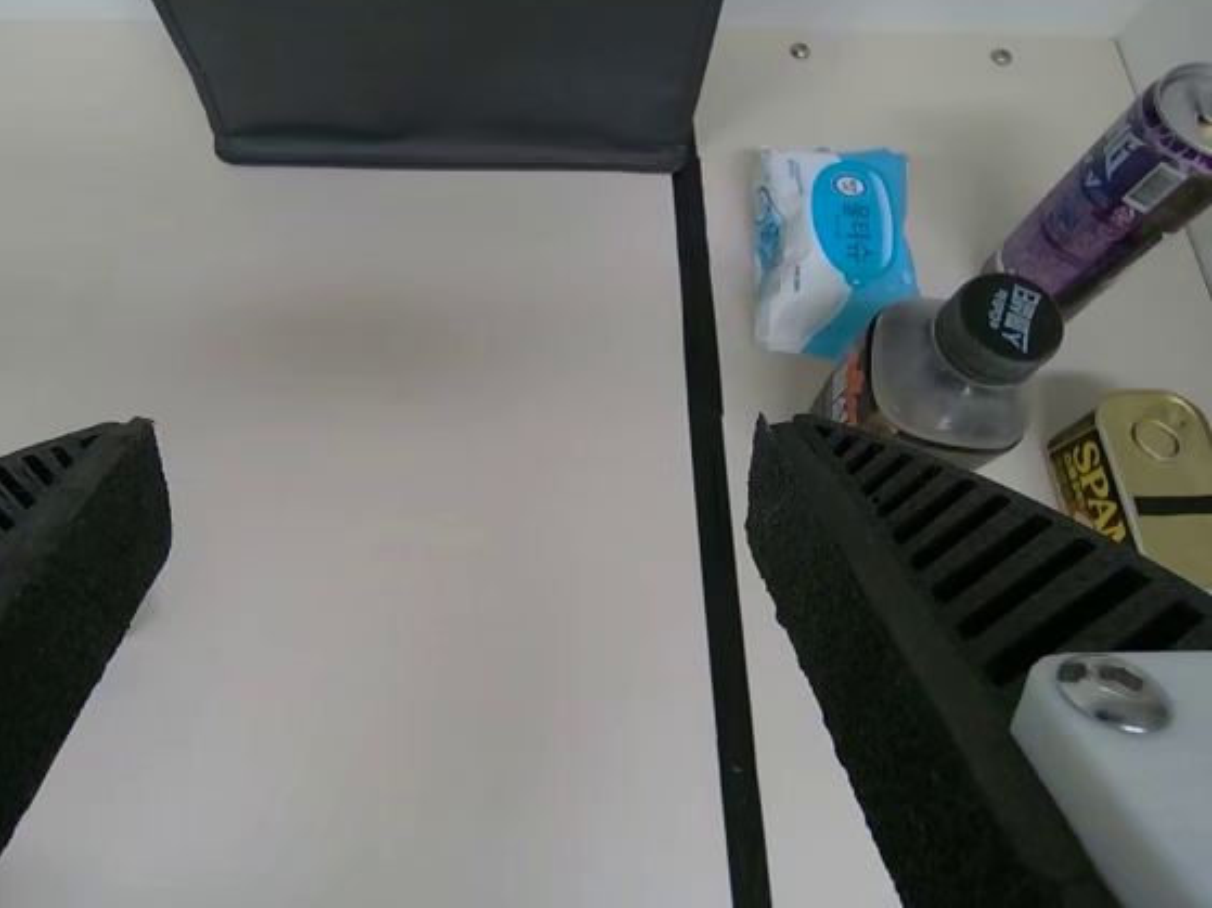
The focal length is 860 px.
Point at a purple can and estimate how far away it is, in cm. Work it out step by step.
Location: (1141, 183)
Edge pixels: (1086, 153), (1170, 232)
Size in the image = sqrt((1170 - 1086)^2 + (232 - 153)^2) = 115 px
Actual size ≈ 5.4 cm
Depth = focal length * actual size / size in the image = 860 * 5.4 / 115 = 40.4 cm
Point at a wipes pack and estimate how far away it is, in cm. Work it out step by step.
Location: (833, 256)
Edge pixels: (757, 254), (909, 254)
Size in the image = 909 - 757 = 152 px
Actual size ≈ 8.3 cm
Depth = focal length * actual size / size in the image = 860 * 8.3 / 152 = 47.0 cm
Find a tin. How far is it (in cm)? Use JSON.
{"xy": [1132, 464], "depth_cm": 42.0}
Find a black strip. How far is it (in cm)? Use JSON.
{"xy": [694, 258], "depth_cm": 51.9}
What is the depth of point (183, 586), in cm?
43.1
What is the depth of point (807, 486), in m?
0.096
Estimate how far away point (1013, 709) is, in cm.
6.5
